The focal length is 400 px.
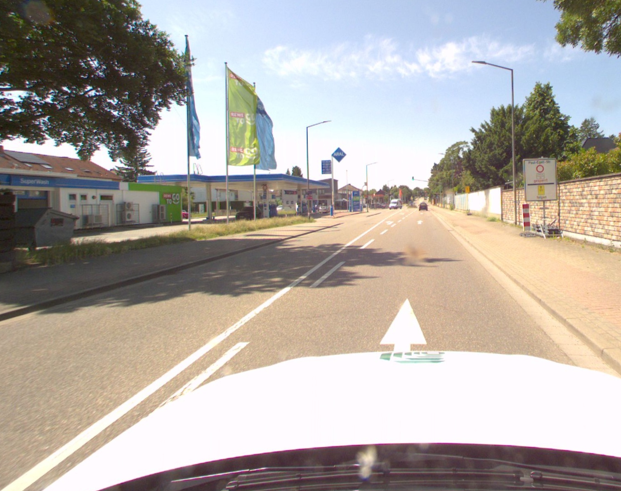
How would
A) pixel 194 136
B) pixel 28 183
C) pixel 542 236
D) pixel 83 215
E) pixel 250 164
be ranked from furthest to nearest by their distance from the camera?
pixel 83 215 > pixel 28 183 > pixel 250 164 > pixel 194 136 > pixel 542 236

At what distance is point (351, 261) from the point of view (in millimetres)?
10619

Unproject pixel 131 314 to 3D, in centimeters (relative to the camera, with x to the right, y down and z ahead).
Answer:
(-248, 94, 680)

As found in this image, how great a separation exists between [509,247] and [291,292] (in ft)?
24.0

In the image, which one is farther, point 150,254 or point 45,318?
point 150,254

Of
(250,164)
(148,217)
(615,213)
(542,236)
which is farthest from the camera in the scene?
(148,217)

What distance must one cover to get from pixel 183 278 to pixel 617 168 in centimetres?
1192

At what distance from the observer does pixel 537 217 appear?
16103mm

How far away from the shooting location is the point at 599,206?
10041 millimetres

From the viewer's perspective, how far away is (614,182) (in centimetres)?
904

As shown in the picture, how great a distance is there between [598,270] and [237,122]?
22.4 m

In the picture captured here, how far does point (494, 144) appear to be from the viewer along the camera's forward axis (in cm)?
2603

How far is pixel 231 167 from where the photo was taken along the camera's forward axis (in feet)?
84.4

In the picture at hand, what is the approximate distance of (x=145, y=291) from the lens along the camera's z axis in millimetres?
8691

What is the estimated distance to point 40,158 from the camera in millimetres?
73747

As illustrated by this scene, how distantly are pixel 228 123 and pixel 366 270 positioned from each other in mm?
19030

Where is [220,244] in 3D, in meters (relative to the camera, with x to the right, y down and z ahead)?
(-3.40, -0.11, 17.84)

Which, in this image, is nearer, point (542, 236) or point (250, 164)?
point (542, 236)

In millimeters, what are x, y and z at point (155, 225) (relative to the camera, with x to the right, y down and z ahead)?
(-14288, -2209, 43673)

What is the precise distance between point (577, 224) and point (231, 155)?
19.8m

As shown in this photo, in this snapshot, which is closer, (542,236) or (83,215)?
(542,236)

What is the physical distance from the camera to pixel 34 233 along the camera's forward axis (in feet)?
53.6

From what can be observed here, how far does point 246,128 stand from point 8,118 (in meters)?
10.7
